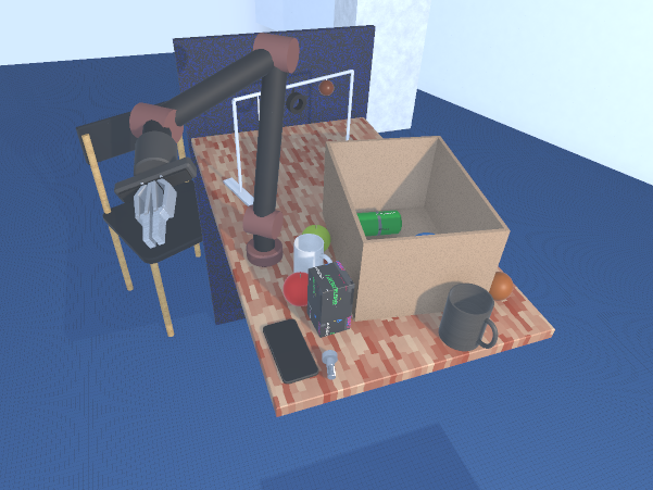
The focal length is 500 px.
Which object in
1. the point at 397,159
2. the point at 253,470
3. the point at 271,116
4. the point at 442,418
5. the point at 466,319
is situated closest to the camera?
the point at 466,319

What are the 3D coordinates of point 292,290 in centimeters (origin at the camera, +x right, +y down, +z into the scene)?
(-7.2, 9.7, 107.5)

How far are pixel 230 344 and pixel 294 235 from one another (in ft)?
3.46

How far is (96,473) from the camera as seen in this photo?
1.74 m

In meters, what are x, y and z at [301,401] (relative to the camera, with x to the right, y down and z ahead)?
(-0.046, 0.291, 0.935)

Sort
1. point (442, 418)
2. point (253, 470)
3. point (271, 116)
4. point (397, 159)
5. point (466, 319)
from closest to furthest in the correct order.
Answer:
point (466, 319) < point (271, 116) < point (397, 159) < point (253, 470) < point (442, 418)

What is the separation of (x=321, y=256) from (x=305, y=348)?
21.4 cm

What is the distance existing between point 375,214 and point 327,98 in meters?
0.66

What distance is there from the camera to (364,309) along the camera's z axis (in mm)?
1071

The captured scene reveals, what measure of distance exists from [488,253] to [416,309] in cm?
19.5

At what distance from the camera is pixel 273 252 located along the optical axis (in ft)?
3.95

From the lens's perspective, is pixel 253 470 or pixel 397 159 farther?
pixel 253 470

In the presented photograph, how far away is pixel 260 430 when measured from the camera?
74.50 inches

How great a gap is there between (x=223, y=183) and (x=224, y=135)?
0.30 m

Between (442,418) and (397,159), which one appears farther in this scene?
(442,418)

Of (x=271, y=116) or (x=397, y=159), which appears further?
(x=397, y=159)

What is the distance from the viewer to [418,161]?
1.33m

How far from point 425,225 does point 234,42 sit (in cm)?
80.8

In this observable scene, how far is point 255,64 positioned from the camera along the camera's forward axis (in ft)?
3.22

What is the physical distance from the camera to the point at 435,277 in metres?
1.05

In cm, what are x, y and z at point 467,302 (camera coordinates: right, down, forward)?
(30.0, 12.2, 107.0)

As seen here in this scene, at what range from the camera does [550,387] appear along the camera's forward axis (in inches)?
82.57

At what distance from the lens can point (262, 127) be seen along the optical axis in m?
1.06
